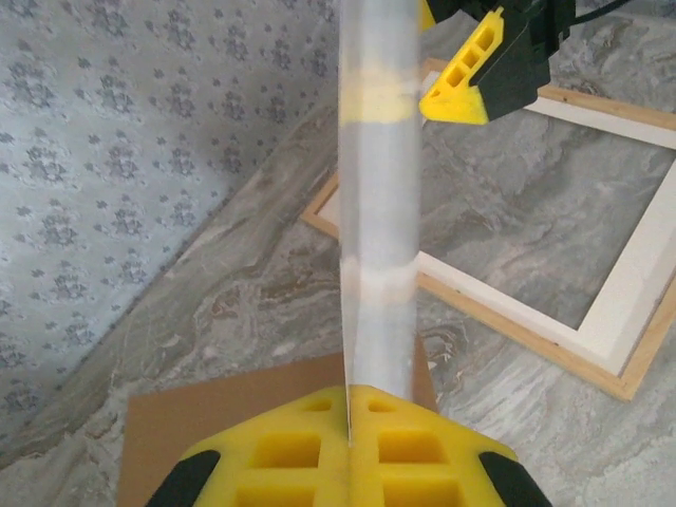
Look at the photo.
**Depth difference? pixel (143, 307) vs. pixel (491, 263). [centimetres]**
About 14.2 cm.

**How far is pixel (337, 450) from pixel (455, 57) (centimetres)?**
About 22.5 cm.

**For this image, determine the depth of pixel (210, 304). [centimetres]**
About 59.7 cm.

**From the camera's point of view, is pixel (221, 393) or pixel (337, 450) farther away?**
Pixel (221, 393).

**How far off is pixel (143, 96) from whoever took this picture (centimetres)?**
About 52.6 cm.

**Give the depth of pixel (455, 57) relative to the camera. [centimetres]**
About 22.9 cm.

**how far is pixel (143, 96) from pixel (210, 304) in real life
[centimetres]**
About 29.1 cm.

